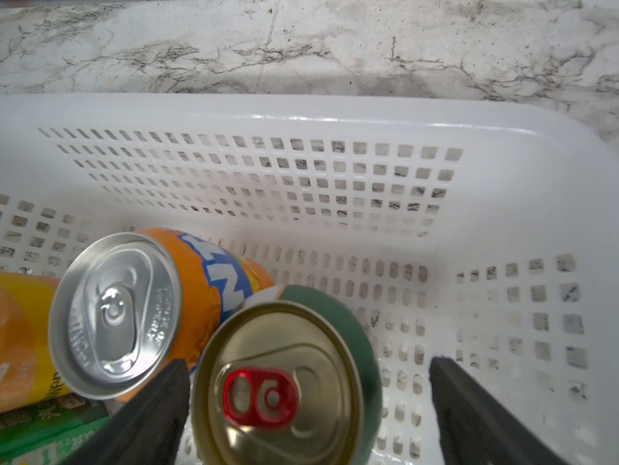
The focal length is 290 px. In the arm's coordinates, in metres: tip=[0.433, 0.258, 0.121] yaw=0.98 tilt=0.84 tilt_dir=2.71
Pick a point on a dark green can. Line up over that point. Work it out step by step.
Dark green can: at (280, 387)
Where the gripper would land: (304, 379)
Error right in the image: about -0.004 m
Error up in the image: about -0.001 m
Image right, in the arm's axes = (cos(yaw), sin(yaw)) = (cos(0.98), sin(0.98)) = (0.557, 0.830)
Image up, in the arm's axes = (-sin(yaw), cos(yaw)) = (-0.830, 0.557)
Move = error right * image right + error up * image up = -0.004 * (0.557, 0.830) + (-0.001) * (-0.830, 0.557) = (-0.001, -0.004) m
Target = tip + move = (0.433, 0.258) + (-0.001, -0.004) = (0.432, 0.254) m
Distance to move = sqrt((-0.001)^2 + (-0.004)^2) = 0.004 m
Lined up before moving (within 0.02 m)? 0.004 < 0.02, so yes
